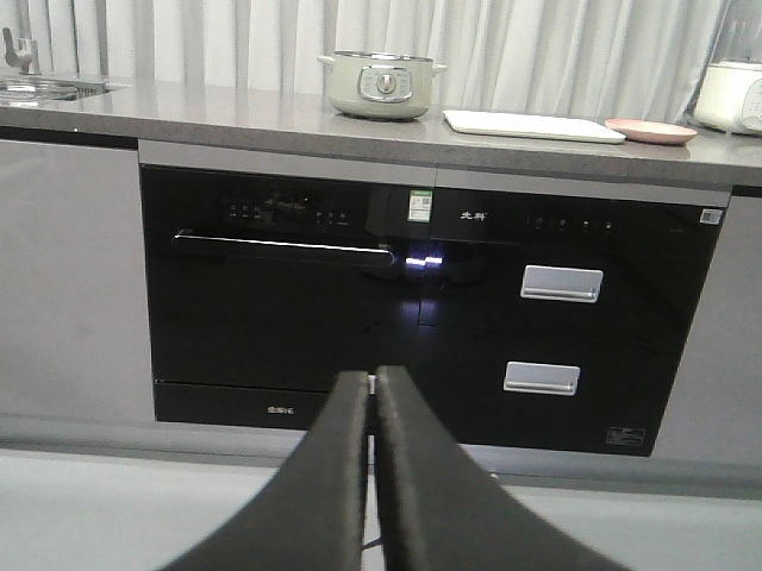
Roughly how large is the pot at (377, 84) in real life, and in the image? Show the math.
Actual span ≈ 23.2 cm
Endpoints: (327, 82), (429, 88)
Span in the image = √((429 − 327)² + (88 − 82)²) = 102 px
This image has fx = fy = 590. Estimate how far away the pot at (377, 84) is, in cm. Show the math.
Distance from the camera = focal length × actual span / span in the image = 590 × 23.2 / 102 = 134.2 cm
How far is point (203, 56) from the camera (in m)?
1.714
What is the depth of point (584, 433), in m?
1.391
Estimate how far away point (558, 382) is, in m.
1.338
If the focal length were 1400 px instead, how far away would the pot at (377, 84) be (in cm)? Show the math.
Distance from the camera = focal length × actual span / span in the image = 1400 × 23.2 / 102 = 318.4 cm
